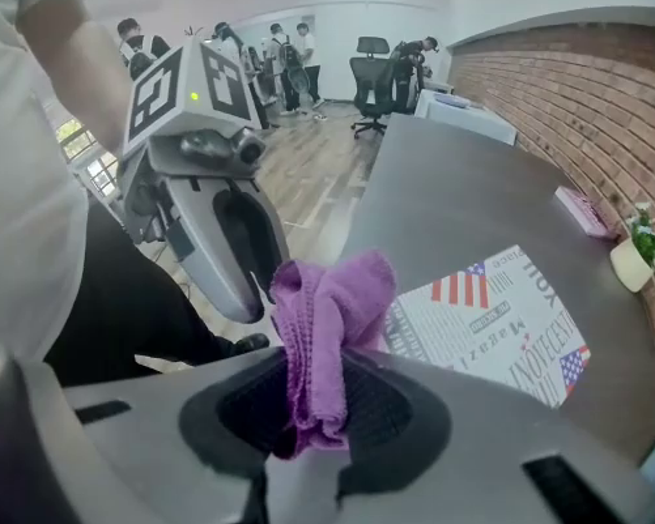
1. Camera-wise, the spot at (458, 222) or the spot at (233, 199), which is closer?
the spot at (233, 199)
2. Checking: how far is the spot at (315, 365) from my camera right now?
8.8cm
3. I want to know how far the spot at (301, 409) is from the camera.
8.4cm
4. What's the z-distance of the spot at (302, 89) from the camera?
305.9cm
